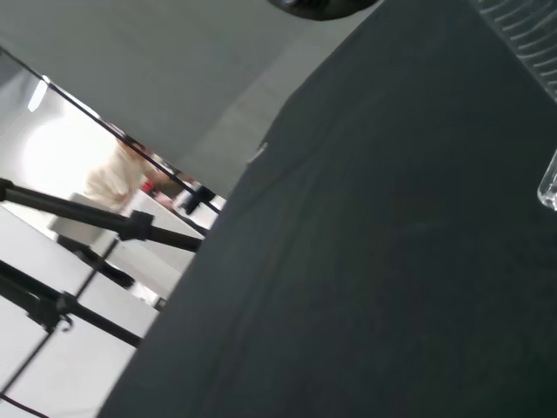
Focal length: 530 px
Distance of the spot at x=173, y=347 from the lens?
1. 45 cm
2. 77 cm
1.
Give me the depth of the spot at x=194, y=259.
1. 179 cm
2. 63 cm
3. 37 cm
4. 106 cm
2.
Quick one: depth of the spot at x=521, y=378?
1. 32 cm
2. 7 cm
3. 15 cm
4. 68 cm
3.
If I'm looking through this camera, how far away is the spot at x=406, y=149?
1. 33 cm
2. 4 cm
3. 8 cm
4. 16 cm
1.
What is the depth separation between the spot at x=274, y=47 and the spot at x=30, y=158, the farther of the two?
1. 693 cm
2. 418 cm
2.
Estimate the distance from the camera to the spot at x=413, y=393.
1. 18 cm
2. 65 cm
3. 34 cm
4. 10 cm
1.
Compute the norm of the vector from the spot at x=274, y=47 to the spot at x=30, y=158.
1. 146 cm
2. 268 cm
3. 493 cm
3.
